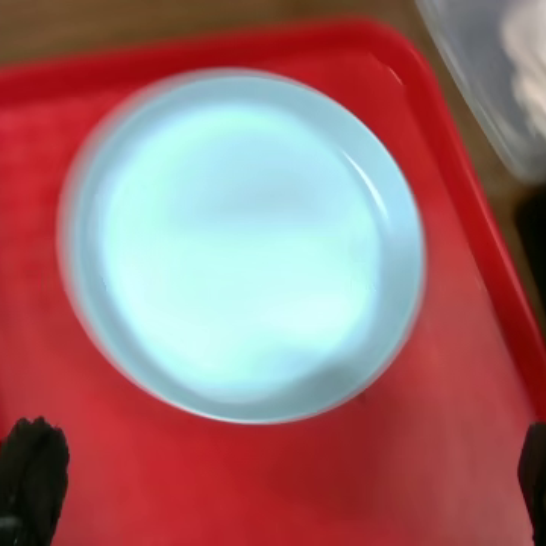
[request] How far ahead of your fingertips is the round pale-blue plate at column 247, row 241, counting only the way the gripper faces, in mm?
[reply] 180 mm.
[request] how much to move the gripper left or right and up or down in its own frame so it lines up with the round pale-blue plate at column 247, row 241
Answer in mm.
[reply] Left by 24 mm / down by 31 mm.
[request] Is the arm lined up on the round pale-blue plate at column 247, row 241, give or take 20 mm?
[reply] Nope.
